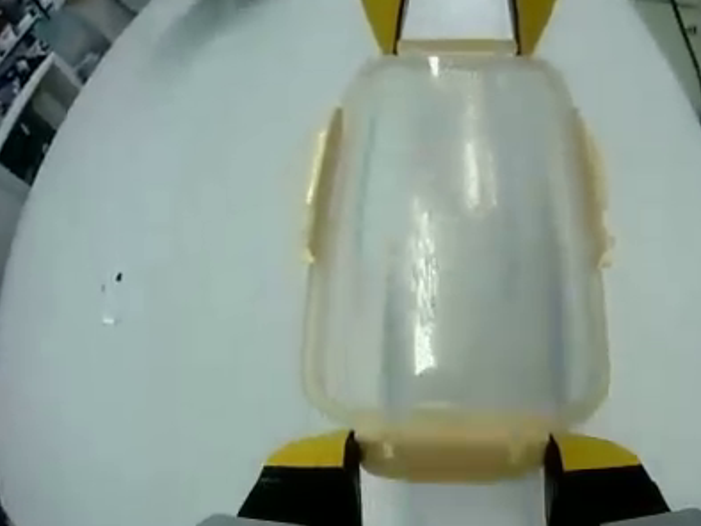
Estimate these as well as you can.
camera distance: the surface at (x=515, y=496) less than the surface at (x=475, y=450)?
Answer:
Nope.
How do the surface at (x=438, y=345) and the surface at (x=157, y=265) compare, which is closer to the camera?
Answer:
The surface at (x=438, y=345) is closest.
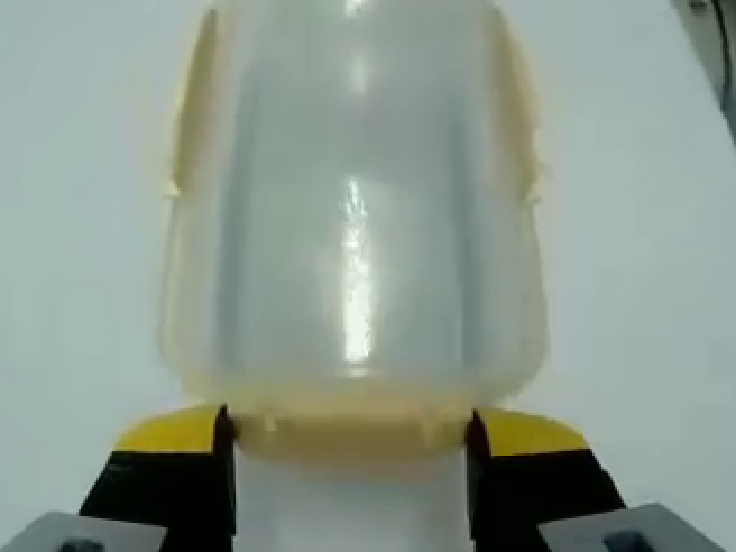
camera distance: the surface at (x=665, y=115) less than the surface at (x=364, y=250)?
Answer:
Nope.
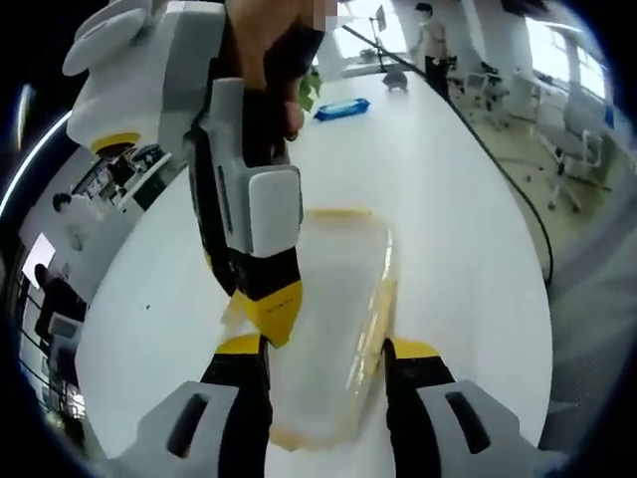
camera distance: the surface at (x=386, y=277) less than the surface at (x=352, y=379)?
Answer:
Nope.
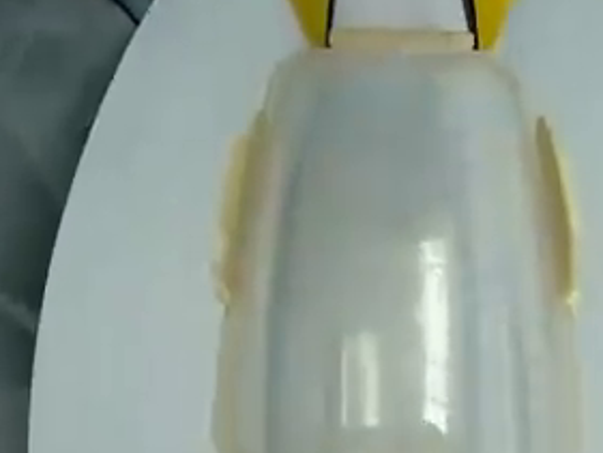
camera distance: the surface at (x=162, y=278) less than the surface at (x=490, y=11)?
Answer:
Nope.
